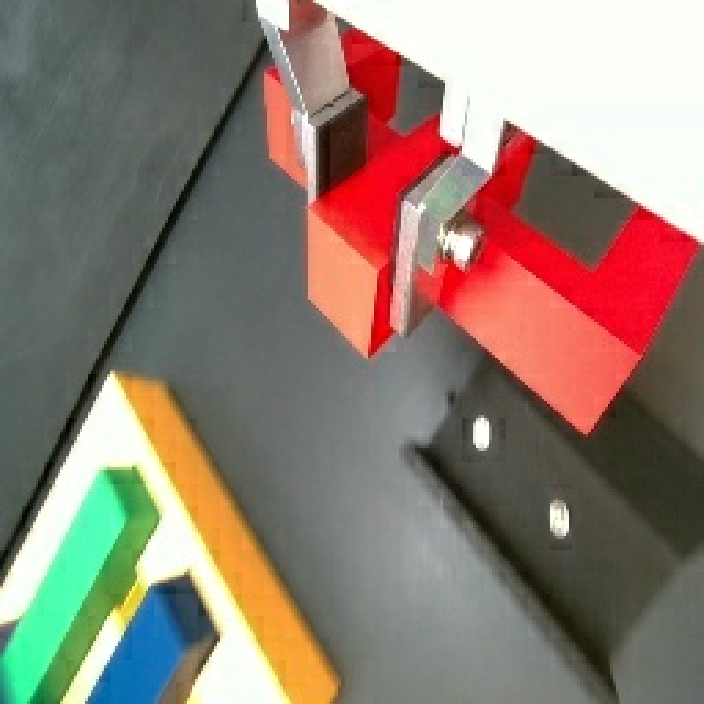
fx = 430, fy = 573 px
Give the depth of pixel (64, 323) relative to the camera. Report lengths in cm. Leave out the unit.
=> 38.9
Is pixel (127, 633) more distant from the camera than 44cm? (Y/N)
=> N.
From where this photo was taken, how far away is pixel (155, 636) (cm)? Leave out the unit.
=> 23.9
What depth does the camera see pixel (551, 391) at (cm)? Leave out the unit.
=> 14.0
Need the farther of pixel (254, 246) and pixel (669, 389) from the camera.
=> pixel (254, 246)
